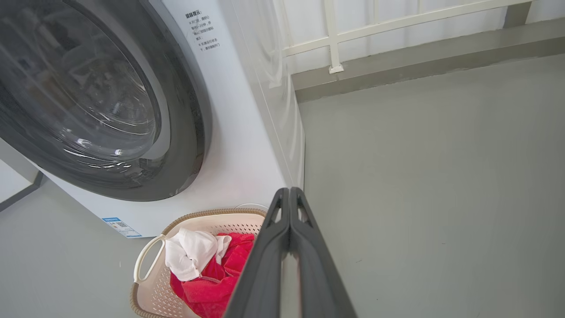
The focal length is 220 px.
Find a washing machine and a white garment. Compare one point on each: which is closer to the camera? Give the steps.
Washing machine: at (156, 94), depth ≈ 33.5 cm
White garment: at (193, 246), depth ≈ 46.6 cm
Depths: 33.5 < 46.6
Closer to the camera: washing machine
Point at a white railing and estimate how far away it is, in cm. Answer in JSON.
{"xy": [379, 27], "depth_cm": 104.2}
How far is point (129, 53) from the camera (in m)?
0.30
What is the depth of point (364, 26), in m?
1.07
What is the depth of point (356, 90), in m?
1.09
